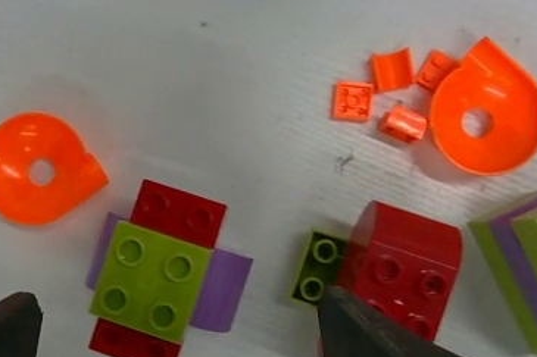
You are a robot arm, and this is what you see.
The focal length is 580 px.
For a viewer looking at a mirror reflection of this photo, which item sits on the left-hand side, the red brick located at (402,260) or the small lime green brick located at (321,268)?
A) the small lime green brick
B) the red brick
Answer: B)
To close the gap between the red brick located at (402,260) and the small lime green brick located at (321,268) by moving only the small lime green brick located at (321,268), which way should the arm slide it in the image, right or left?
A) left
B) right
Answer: B)
